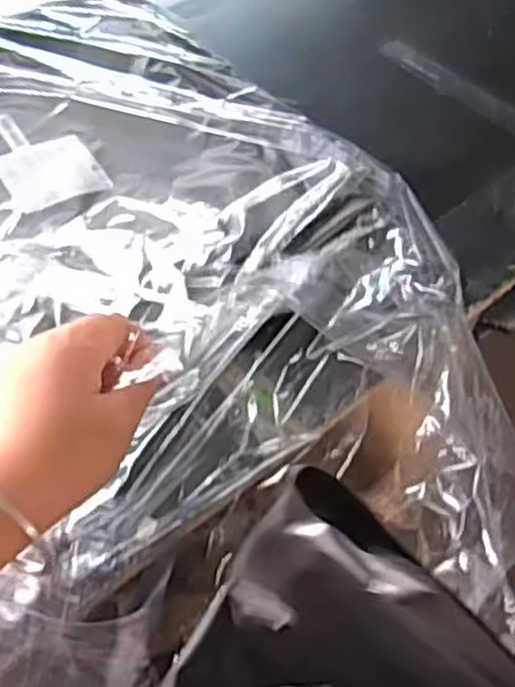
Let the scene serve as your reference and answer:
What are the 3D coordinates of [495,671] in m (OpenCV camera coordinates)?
(0.083, 0.114, 0.287)

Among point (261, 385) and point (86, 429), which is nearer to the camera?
point (86, 429)

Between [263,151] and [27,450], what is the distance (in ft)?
1.949

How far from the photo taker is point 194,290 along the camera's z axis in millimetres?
622

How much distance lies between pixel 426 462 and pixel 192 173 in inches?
15.01

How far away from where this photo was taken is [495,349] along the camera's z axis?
1548 mm

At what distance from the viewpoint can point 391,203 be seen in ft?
2.583

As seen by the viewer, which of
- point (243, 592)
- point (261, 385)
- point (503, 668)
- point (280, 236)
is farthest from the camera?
point (261, 385)

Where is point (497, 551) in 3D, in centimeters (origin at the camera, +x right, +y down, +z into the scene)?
(18.8, 16.2, 64.1)

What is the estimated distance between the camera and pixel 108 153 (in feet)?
2.813

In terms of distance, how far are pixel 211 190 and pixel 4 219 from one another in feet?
0.714

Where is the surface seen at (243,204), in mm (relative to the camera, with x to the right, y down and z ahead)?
(-13, -123, 692)

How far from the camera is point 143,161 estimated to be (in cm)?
85.1

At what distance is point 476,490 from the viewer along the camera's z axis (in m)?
0.669

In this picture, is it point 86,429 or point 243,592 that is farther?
point 243,592

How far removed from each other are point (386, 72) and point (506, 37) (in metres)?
0.217

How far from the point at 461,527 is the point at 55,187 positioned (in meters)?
0.513

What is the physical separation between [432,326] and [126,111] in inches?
16.87

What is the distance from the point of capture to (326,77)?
102.8 cm

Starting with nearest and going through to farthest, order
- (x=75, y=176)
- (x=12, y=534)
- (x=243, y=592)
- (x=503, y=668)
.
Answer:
1. (x=503, y=668)
2. (x=12, y=534)
3. (x=243, y=592)
4. (x=75, y=176)

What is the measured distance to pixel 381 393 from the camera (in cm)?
72.8

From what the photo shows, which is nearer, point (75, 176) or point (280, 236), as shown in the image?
point (280, 236)

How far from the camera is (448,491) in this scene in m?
0.693
